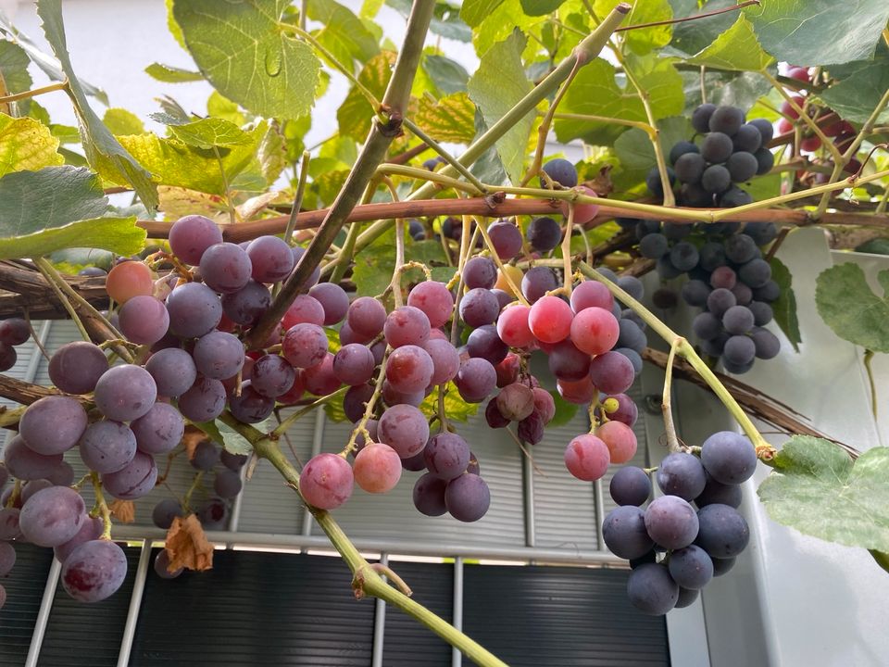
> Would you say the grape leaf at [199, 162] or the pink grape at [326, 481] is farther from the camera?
The grape leaf is the more distant one.
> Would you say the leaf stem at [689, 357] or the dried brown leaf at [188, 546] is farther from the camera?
The dried brown leaf is the more distant one.
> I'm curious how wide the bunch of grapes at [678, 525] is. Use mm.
roughly 54 mm
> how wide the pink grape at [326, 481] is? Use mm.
It measures about 18 mm.
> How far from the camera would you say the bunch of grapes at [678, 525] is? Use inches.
Roughly 13.1 in.
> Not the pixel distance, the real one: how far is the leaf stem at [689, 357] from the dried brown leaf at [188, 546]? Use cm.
Looks like 25.5 cm.
